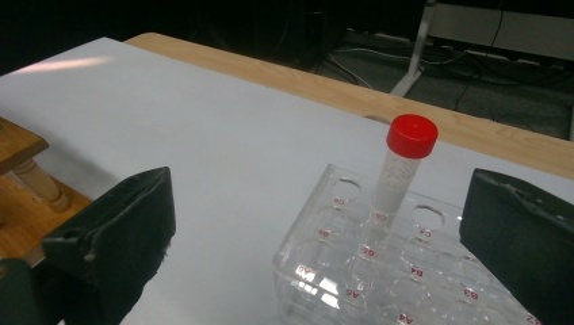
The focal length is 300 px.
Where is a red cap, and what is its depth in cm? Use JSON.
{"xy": [413, 132], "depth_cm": 13.1}
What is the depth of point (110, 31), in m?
1.235
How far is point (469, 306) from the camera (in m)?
0.130
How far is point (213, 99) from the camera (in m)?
0.395
